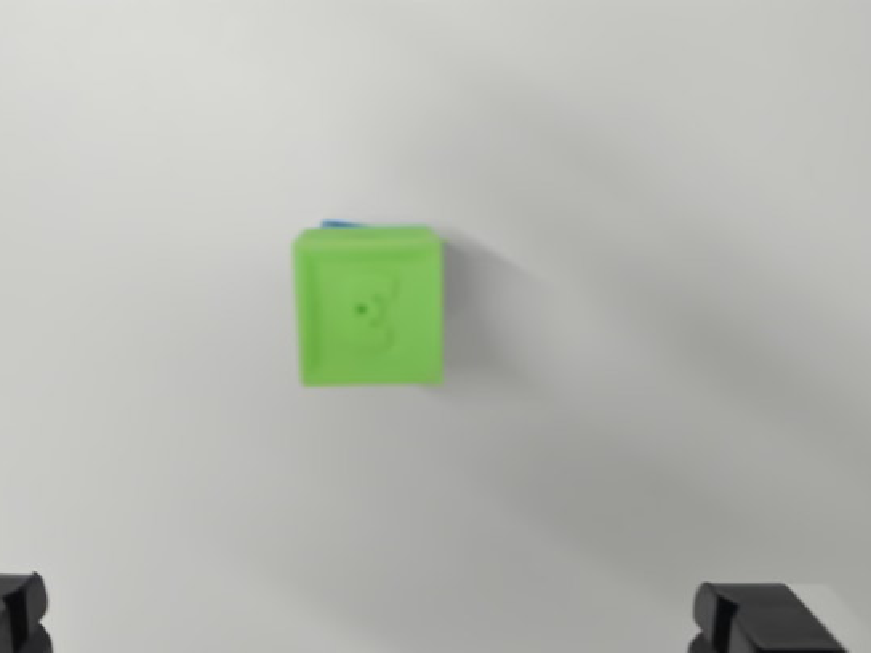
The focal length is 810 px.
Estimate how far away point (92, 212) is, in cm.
39.2
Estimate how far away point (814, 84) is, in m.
0.376
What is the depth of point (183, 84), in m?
0.376
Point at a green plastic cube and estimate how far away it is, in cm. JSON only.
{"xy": [369, 280], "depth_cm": 30.1}
